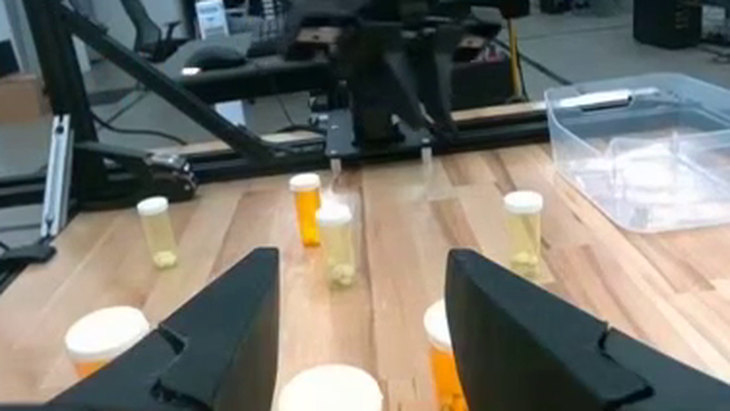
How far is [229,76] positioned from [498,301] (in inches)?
42.28

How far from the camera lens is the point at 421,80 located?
18.41 inches

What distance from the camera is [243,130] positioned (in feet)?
2.47

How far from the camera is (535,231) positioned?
0.46m

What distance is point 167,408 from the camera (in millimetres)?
57

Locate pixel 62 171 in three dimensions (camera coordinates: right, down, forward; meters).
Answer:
(-0.339, -0.038, 0.678)

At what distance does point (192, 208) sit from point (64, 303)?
195 mm

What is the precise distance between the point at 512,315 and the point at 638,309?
0.38 metres

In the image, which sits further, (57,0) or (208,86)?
(208,86)

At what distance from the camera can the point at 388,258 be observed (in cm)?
52.4

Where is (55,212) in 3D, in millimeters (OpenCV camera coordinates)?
(-335, 8, 654)

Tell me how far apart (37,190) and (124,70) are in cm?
17.6

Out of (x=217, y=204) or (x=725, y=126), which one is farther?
(x=217, y=204)

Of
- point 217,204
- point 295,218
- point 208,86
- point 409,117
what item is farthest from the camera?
point 208,86

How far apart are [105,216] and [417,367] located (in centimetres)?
44.7

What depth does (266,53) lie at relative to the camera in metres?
1.16

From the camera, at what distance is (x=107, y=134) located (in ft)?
3.78

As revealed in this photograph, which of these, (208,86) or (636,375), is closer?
(636,375)

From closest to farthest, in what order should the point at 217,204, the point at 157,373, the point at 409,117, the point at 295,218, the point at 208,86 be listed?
the point at 157,373, the point at 409,117, the point at 295,218, the point at 217,204, the point at 208,86

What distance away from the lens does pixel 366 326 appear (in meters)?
0.44

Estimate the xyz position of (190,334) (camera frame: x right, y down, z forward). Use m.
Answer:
(-0.020, 0.015, 0.072)

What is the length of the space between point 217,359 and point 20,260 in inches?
23.99

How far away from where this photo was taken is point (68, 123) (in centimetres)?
69.9
